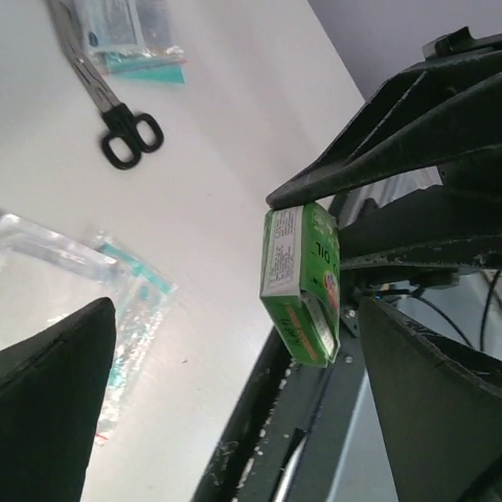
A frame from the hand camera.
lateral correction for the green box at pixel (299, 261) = right
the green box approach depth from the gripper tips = 0.012 m
